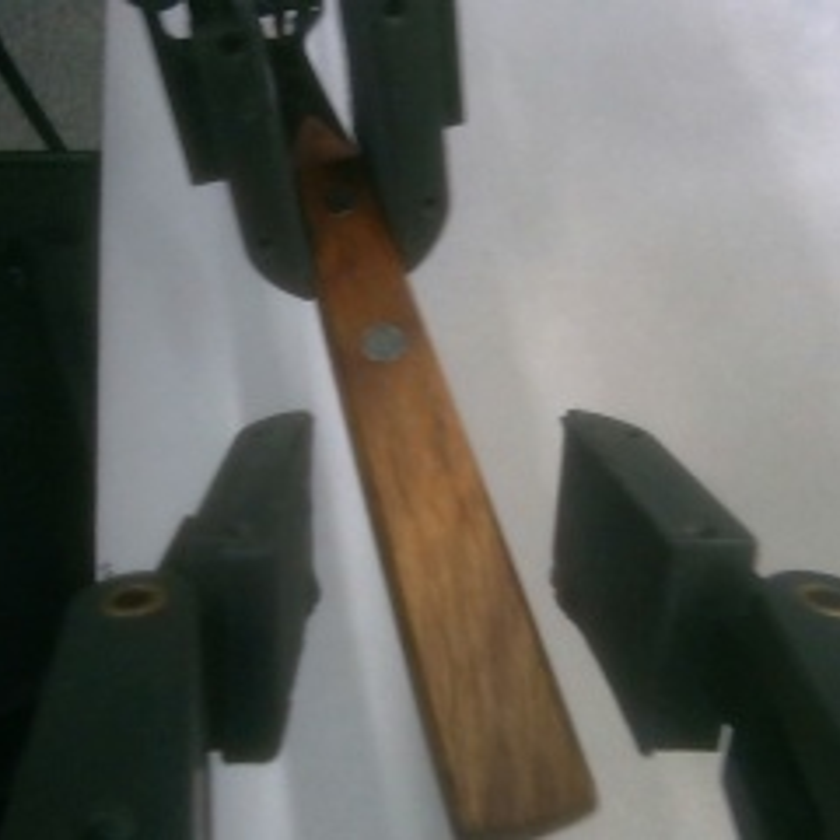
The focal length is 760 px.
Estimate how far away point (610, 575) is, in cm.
8.0
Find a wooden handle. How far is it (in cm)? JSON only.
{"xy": [509, 754], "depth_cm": 7.9}
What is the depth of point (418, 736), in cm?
13.5
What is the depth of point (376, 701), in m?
0.14
